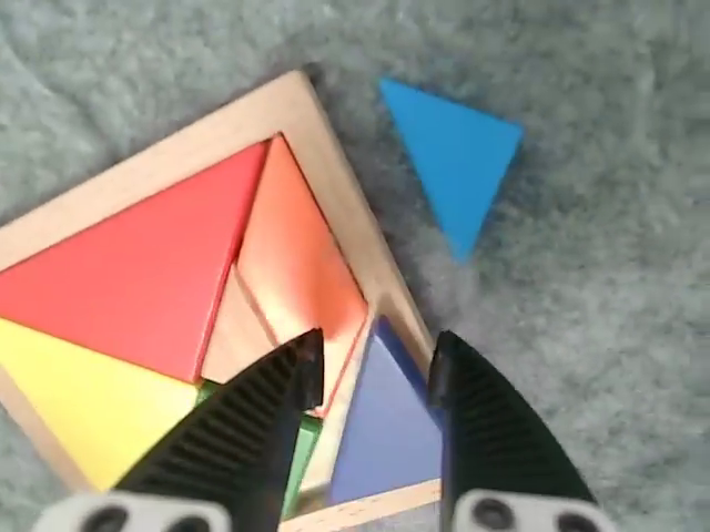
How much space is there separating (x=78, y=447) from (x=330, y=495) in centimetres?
7.6

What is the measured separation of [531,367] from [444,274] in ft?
0.119

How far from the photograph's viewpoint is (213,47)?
0.387 ft

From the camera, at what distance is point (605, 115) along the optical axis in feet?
0.379

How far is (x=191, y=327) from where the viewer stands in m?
0.130

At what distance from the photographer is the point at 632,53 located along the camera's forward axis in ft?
0.363

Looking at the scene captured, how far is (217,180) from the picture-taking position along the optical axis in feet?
0.386

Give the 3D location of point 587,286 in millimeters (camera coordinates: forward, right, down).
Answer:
(129, 57, 5)

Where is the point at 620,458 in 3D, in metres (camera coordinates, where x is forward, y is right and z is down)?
(0.144, 0.073, 0.055)

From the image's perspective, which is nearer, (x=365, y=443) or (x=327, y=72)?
(x=327, y=72)

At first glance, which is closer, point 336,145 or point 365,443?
point 336,145

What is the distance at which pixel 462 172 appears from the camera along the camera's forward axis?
4.49 inches

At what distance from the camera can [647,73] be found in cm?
11.2

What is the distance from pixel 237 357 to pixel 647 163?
0.367ft

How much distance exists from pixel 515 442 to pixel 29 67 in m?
0.140

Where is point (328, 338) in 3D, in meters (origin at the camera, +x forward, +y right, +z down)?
(0.129, -0.010, 0.019)

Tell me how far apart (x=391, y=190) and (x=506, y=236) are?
31mm

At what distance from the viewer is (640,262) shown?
4.94 inches

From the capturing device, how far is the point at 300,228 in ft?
0.393

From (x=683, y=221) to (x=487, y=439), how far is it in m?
0.076
